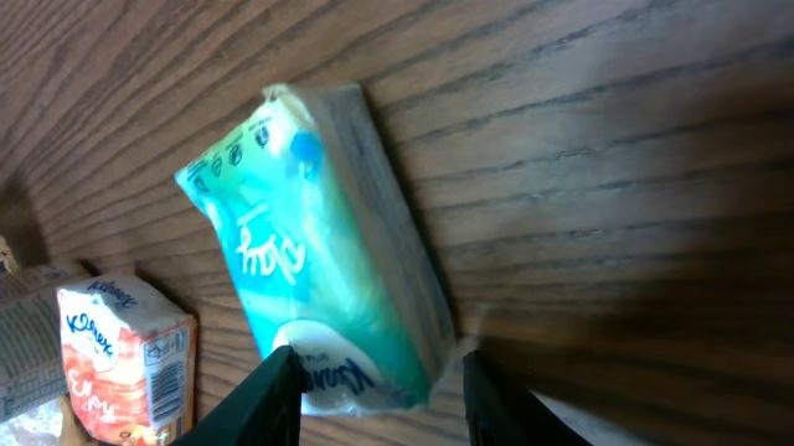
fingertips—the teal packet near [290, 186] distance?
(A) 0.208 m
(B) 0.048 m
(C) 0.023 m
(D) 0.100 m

(B) 0.048 m

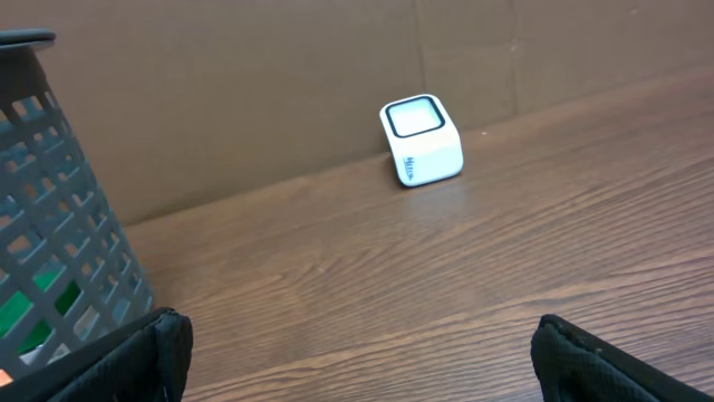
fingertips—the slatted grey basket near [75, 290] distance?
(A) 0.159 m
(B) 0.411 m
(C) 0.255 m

(C) 0.255 m

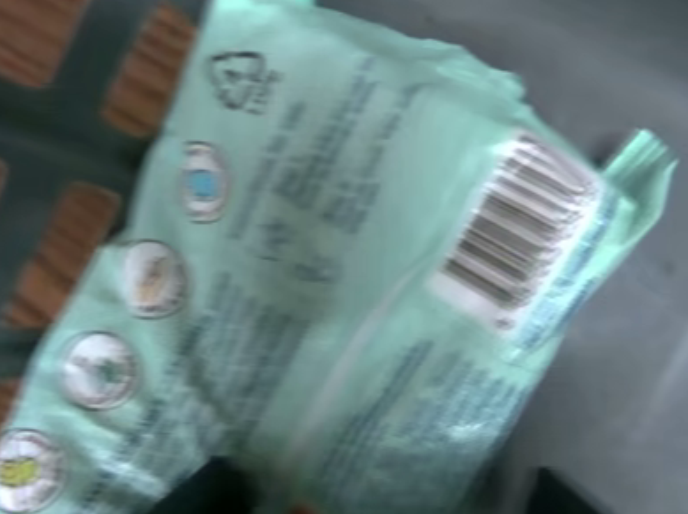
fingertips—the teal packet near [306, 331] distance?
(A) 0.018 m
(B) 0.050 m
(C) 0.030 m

(C) 0.030 m

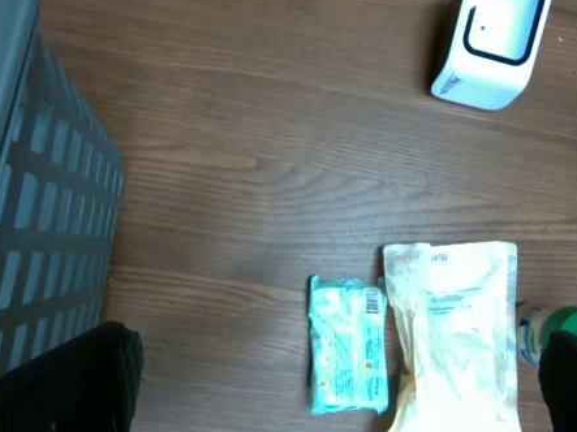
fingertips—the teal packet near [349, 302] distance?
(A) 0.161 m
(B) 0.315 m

(B) 0.315 m

